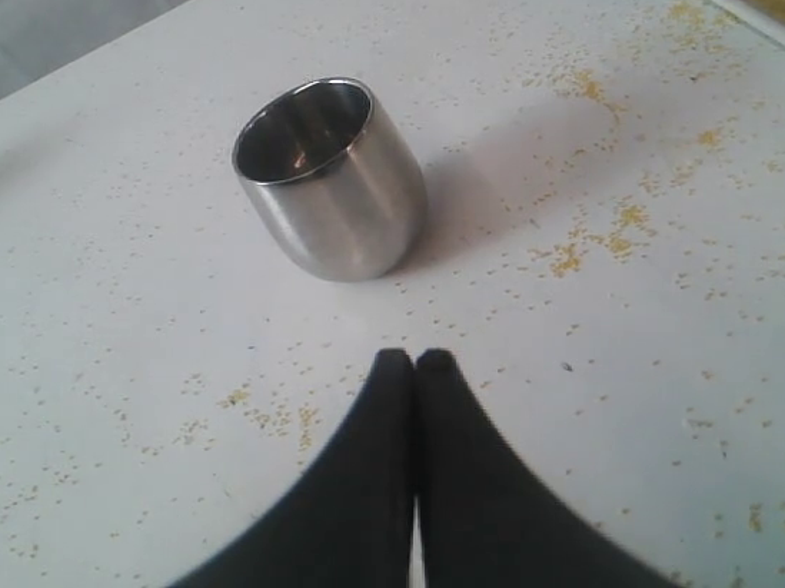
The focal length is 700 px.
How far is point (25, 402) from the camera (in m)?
0.36
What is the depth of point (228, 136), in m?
0.47
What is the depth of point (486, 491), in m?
0.07
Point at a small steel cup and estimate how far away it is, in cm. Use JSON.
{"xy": [328, 172], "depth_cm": 27.8}
